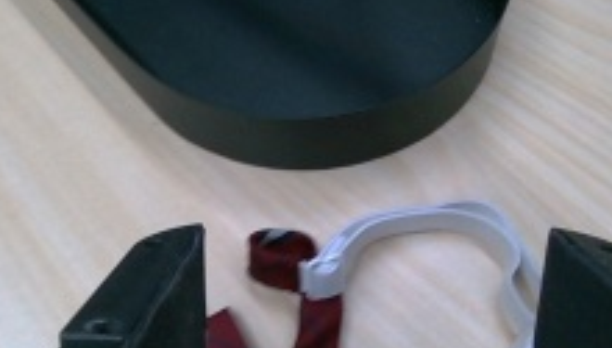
Question: Determine whether the spot at pixel column 585, row 296 is positioned farther from the camera than the spot at pixel column 413, row 132.
Answer: no

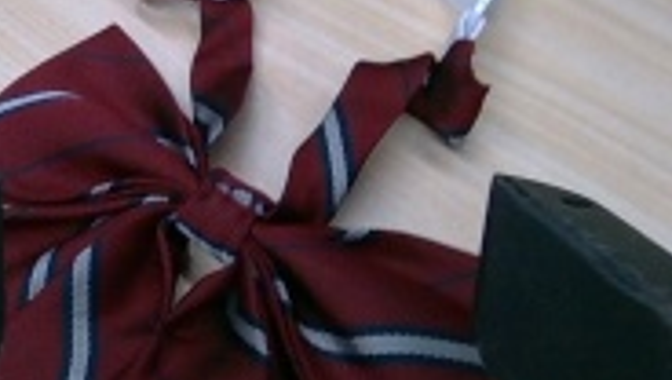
Question: Determine whether the spot at pixel column 264, row 199 is positioned farther from the camera than the spot at pixel column 71, row 63.
Answer: no

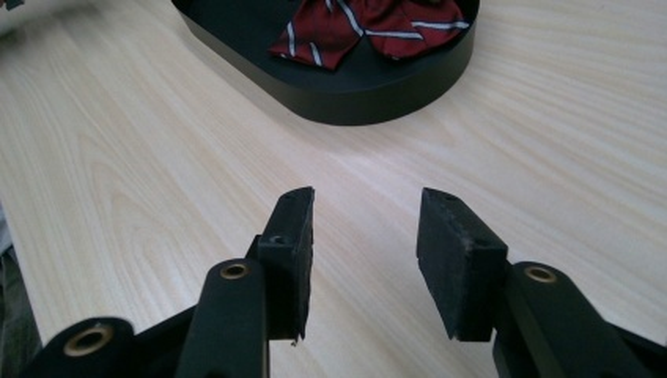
Question: Determine whether the tray seen at column 370, row 95 is positioned farther from the camera than the spot at pixel column 206, row 81.
Answer: no

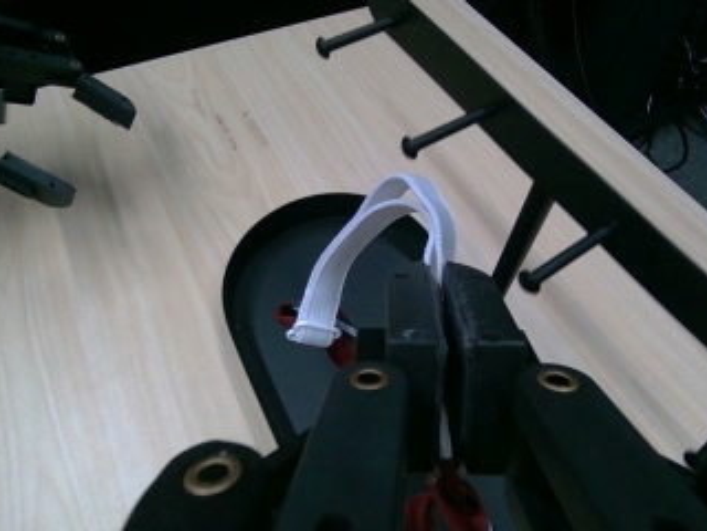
Question: Determine whether the post seen at column 520, row 237 is positioned farther from the camera than the spot at pixel column 131, row 361.
Answer: no

